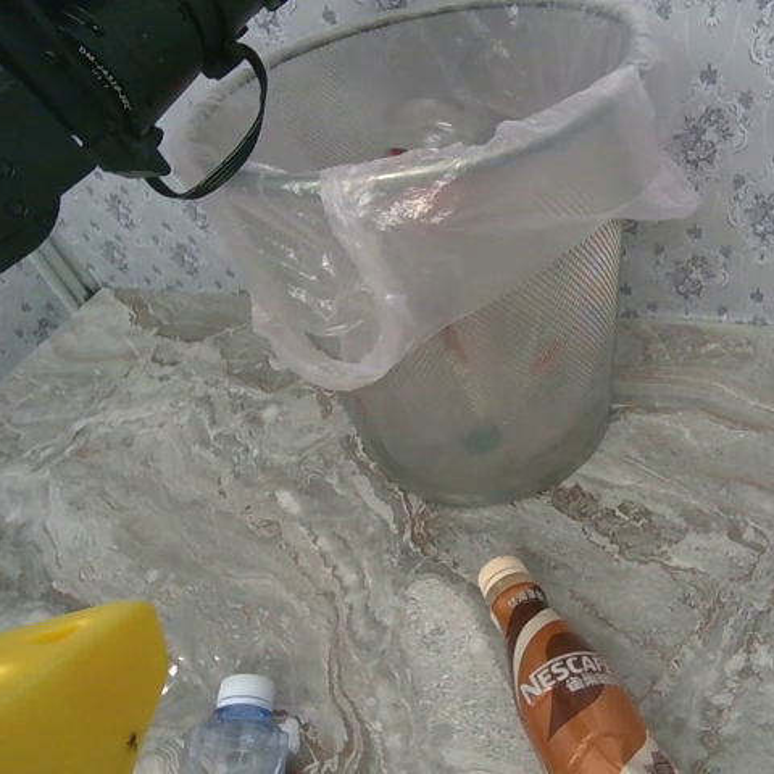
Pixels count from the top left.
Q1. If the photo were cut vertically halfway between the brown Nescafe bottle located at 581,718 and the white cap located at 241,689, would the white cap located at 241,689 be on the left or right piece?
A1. left

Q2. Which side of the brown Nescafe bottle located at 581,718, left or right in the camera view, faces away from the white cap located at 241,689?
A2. right

